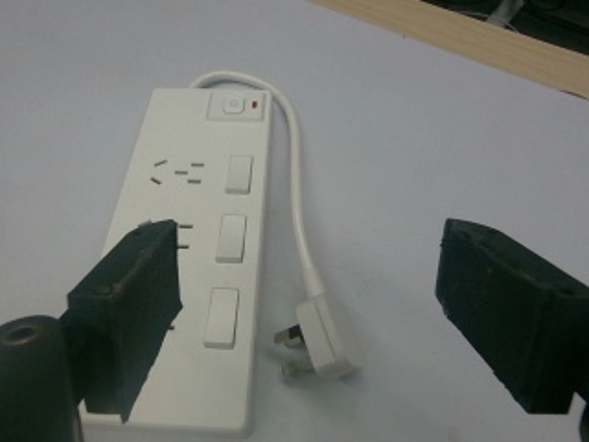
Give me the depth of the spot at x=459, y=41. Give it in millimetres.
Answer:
Its depth is about 362 millimetres.
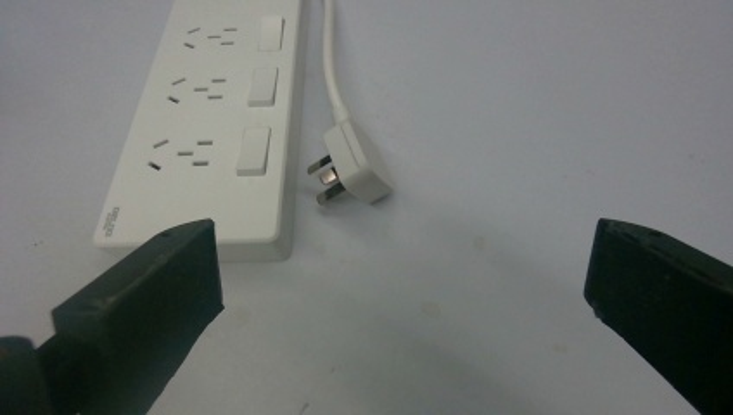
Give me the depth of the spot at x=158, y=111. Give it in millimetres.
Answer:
Its depth is about 204 millimetres.
